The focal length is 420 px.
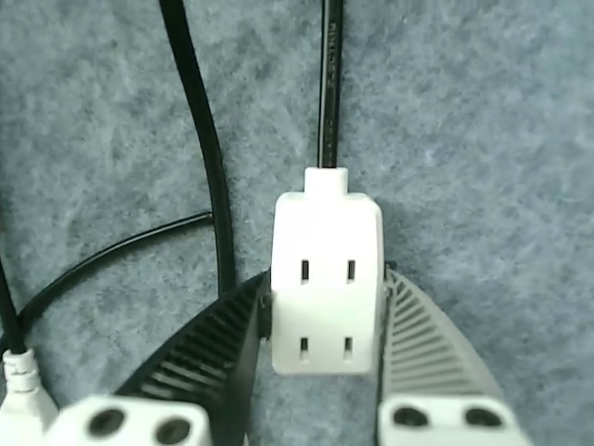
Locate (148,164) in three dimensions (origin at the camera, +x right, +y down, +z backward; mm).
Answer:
(-43, -17, -123)

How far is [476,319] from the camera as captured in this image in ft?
0.418

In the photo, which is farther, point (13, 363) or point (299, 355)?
point (13, 363)

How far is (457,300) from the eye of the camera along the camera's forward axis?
0.414 feet

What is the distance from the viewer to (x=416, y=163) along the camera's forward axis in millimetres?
115

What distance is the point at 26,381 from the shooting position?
0.146 metres

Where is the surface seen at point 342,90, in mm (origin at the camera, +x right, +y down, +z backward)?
(12, -35, -112)

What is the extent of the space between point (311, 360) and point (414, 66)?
0.275ft

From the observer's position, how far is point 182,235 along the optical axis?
0.419 feet

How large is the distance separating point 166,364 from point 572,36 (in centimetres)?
12.2

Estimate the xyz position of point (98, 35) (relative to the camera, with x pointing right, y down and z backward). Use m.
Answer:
(-0.053, -0.050, -0.112)

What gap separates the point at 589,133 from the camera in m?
0.108

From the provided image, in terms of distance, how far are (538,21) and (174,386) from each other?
11.8cm

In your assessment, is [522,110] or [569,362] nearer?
[522,110]

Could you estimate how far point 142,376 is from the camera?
0.088m

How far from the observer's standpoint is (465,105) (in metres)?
0.109

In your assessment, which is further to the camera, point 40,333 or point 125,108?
point 40,333

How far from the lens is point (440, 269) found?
12.4 cm

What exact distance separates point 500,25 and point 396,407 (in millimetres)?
91

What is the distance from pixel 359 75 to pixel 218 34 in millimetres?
38

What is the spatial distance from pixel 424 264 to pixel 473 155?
3.4cm
